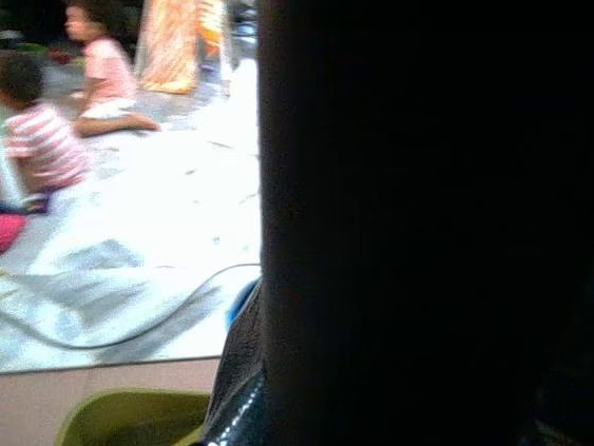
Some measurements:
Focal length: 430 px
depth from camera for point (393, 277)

Approx. 0.066 metres

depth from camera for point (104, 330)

Approx. 1.020 metres

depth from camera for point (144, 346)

Approx. 0.991 metres

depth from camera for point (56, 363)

Approx. 0.942 metres

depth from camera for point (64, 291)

Approx. 1.110 metres

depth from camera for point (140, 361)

Approx. 0.959 metres

